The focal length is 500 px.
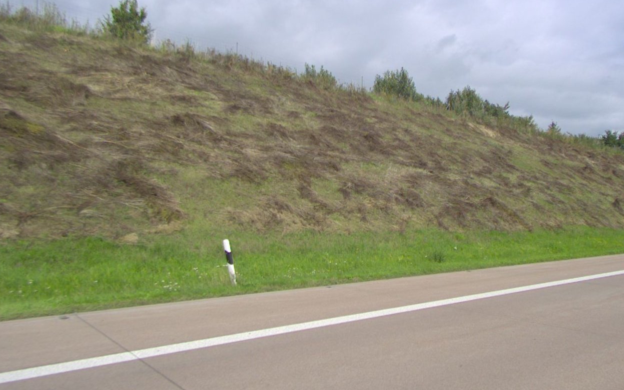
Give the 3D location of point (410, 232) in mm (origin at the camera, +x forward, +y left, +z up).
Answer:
(19351, -3903, -1425)

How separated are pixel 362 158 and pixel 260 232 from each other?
10.00 metres

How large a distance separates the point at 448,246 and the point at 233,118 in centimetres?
1076

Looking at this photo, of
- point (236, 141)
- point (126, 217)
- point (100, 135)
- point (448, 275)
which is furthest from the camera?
point (236, 141)

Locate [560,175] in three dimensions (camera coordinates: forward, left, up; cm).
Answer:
(3751, -1923, 149)

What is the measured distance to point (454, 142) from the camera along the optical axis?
33.7 m

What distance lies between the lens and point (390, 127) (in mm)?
30751

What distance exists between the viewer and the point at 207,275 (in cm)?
984

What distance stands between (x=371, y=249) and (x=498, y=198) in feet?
39.4

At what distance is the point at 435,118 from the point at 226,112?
2028cm

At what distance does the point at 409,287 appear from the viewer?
393 inches

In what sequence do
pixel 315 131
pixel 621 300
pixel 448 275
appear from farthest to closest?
pixel 315 131
pixel 448 275
pixel 621 300

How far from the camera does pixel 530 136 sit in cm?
4621

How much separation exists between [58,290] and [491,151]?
31530 mm

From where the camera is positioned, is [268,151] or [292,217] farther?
[268,151]

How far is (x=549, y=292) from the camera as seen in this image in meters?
9.31

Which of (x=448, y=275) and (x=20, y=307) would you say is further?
(x=448, y=275)

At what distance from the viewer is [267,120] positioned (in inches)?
937

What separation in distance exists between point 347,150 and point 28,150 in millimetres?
13986

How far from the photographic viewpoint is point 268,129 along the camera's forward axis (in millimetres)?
22673

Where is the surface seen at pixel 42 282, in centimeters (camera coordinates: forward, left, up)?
(1023, 542, -170)

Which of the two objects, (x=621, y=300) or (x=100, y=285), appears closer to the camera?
(x=621, y=300)

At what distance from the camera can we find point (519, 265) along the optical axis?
14.4 m
